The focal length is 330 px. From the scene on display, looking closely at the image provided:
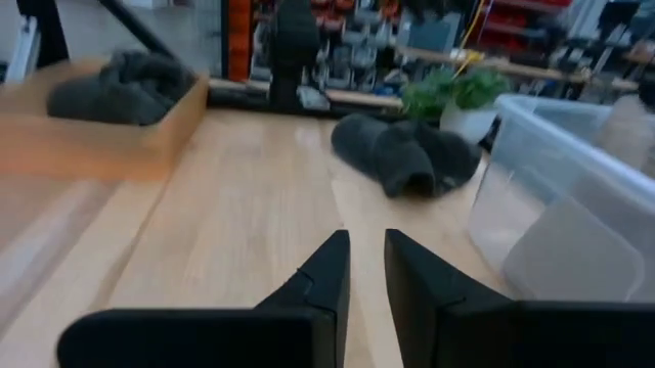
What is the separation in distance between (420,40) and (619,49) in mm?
3314

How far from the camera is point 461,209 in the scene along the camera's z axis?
41.8cm

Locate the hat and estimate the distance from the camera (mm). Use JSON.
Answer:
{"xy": [403, 153], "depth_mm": 418}

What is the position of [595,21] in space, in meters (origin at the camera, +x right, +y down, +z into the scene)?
(2.959, -1.830, 3.651)

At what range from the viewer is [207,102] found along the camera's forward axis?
0.567m

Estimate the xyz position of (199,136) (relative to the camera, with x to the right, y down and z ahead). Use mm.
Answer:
(-189, -72, 479)

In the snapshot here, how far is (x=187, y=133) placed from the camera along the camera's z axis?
45.6 centimetres

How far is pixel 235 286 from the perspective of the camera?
0.868 feet

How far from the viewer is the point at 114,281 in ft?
0.825

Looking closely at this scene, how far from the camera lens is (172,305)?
0.242 meters

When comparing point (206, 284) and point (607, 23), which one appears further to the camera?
point (607, 23)

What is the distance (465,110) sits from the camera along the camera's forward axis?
21.79 inches

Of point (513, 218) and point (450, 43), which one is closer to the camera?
point (513, 218)

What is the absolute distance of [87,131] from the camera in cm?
32.4

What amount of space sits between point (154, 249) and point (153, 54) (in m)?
0.314

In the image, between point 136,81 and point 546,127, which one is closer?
point 546,127

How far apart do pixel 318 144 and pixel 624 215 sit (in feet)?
1.255

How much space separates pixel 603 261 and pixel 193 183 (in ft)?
1.230
